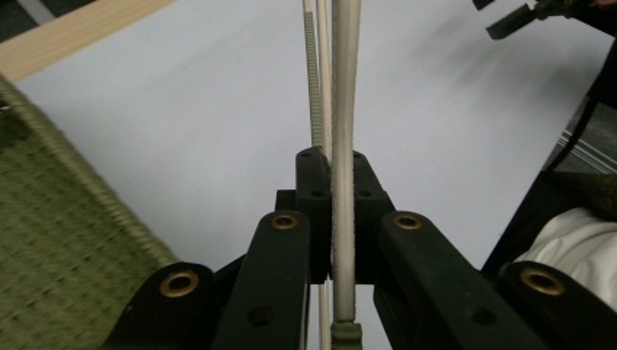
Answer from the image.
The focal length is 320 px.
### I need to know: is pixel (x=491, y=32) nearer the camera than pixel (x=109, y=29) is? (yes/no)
yes

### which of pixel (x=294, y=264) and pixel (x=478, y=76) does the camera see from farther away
pixel (x=478, y=76)

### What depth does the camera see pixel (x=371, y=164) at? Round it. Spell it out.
thirteen inches

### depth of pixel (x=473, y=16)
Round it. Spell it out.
nineteen inches

